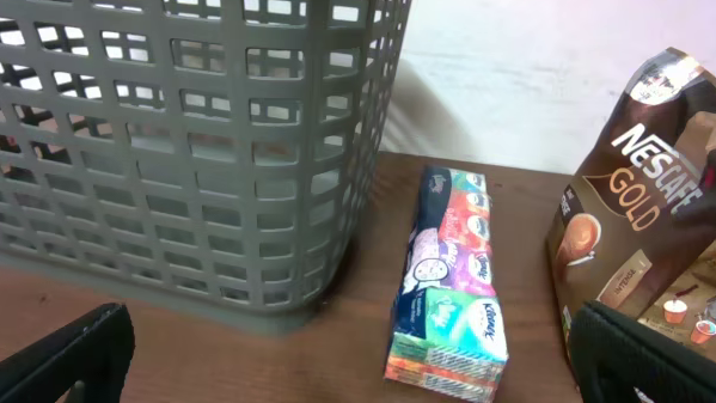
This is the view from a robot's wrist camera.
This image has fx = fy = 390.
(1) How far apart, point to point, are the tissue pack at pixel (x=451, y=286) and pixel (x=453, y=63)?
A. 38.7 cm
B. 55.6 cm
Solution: A.
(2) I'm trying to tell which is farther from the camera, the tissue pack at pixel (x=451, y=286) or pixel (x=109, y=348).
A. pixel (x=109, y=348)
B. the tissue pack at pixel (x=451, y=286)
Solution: B.
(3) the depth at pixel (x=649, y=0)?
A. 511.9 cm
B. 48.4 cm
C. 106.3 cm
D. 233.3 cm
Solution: B.
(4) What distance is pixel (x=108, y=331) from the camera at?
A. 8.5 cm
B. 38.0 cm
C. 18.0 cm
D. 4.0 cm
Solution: A.
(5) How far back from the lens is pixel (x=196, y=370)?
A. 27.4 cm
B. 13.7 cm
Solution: A.
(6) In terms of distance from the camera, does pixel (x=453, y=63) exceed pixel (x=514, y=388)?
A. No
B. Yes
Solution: B.
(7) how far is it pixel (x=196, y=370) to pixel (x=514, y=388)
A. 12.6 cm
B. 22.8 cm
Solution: B.
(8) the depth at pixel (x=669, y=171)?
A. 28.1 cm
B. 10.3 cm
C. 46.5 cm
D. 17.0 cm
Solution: A.
